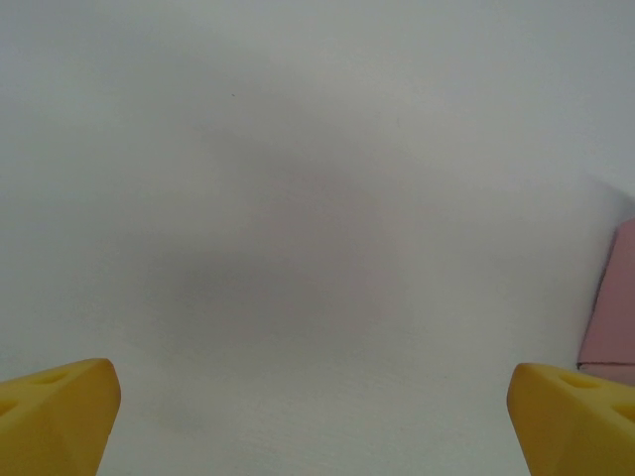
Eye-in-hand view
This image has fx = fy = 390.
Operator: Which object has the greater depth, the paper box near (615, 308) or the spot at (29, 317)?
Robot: paper box near (615, 308)
